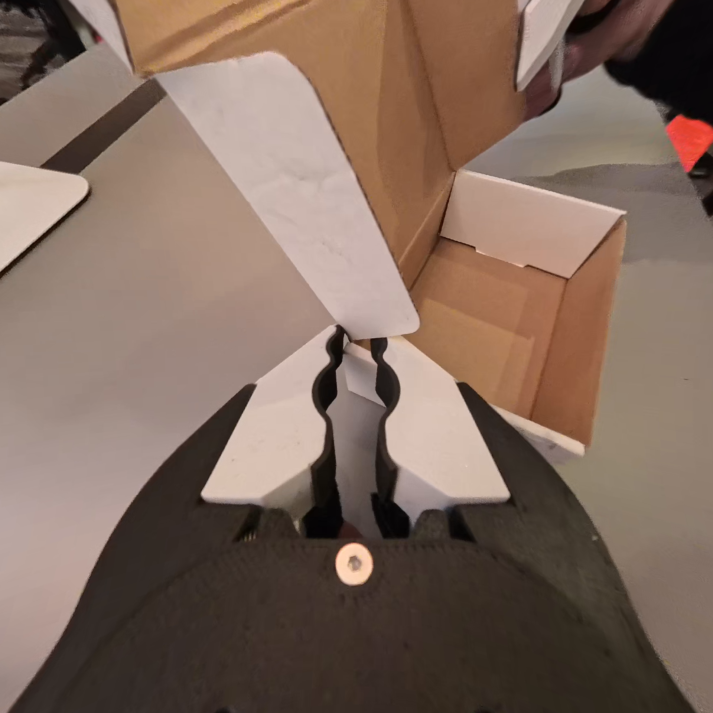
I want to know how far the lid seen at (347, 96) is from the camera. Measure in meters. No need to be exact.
0.12
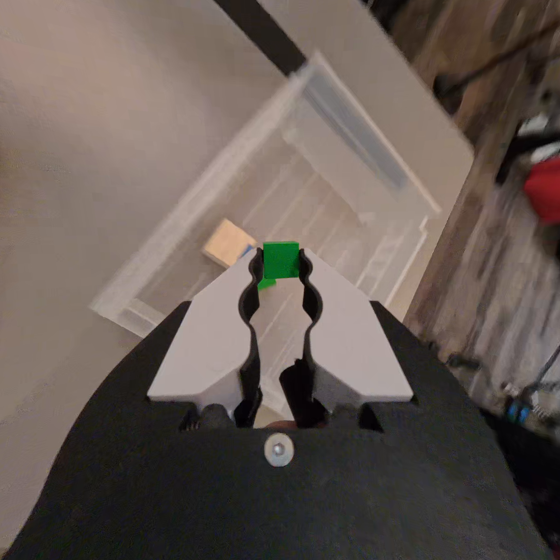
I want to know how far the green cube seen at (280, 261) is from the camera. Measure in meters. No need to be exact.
0.14
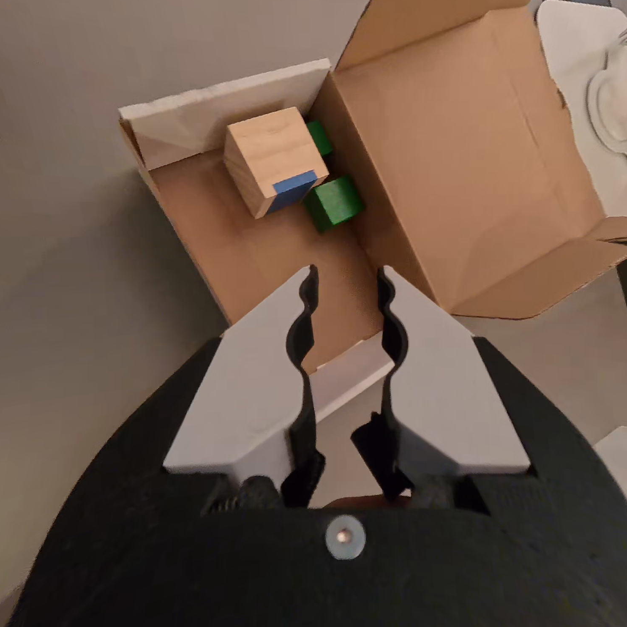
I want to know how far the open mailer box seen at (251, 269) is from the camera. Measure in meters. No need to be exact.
0.21
